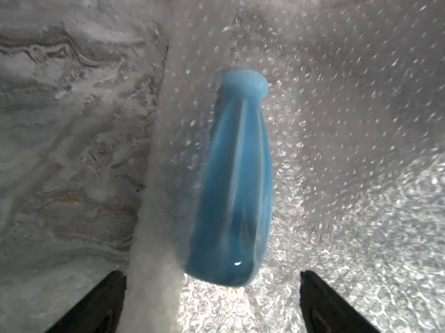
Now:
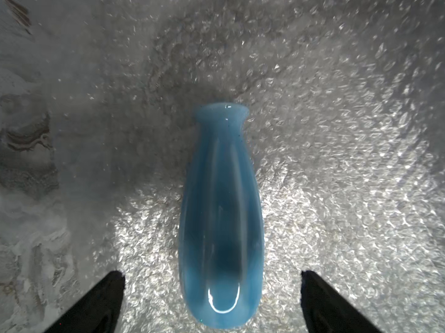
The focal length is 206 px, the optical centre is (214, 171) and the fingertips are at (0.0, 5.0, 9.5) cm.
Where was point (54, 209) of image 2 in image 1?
[11, 134]
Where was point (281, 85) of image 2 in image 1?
[288, 90]
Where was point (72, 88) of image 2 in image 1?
[94, 16]
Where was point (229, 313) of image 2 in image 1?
[240, 266]
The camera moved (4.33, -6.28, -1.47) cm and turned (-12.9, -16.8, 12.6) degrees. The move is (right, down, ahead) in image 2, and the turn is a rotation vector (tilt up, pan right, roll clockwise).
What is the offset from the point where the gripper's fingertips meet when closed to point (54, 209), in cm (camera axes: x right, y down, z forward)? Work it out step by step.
In image 1: (11, 134)
Lens distortion: small
With the camera's turn undone = (11, 134) rotated by (12.9, 16.8, -12.6) degrees = (93, 129)
Disparity in y = 129 - 209 = -80 px
Pixels from centre = 129 - 171 = -42 px
Depth = (focal length * move down - pixels from centre * move ahead) / disparity = (206 * (-6.28) - (-42) * (-1.47)) / (-80) = (-1293.68 - 61.74) / (-80) = -1355.42 / (-80) = 16.9 cm
Right of the camera = (x - centre x) * depth / focal length = (54 - 214) * 16.9 / 206 = -13.1 cm
Down from the camera = (y - centre y) * depth / focal length = (209 - 171) * 16.9 / 206 = 3.1 cm
From the fingertips = (right, down, depth) - fingertips = (-13.1, 3.1, 16.9) - (0.0, 5.0, 9.5) = (-13.1, -1.9, 7.4) cm
Is that point where the fingertips would close? no
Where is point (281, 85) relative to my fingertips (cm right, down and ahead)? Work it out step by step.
In image 1: (288, 90)
Lens distortion: small
With the camera's turn undone = (288, 90) rotated by (12.9, 16.8, -12.6) degrees = (351, -19)
Disparity in y = -19 - 85 = -104 px
Pixels from centre = -19 - 171 = -190 px
Depth = (focal length * move down - pixels from centre * move ahead) / disparity = (206 * (-6.28) - (-190) * (-1.47)) / (-104) = (-1293.68 - 279.3) / (-104) = -1572.98 / (-104) = 15.1 cm
Right of the camera ~ 4.9 cm
Down from the camera ~ -5.9 cm
From the fingertips = (right, down, depth) - fingertips = (4.9, -5.9, 15.1) - (0.0, 5.0, 9.5) = (4.9, -10.9, 5.6) cm
Is that point where the fingertips would close? no
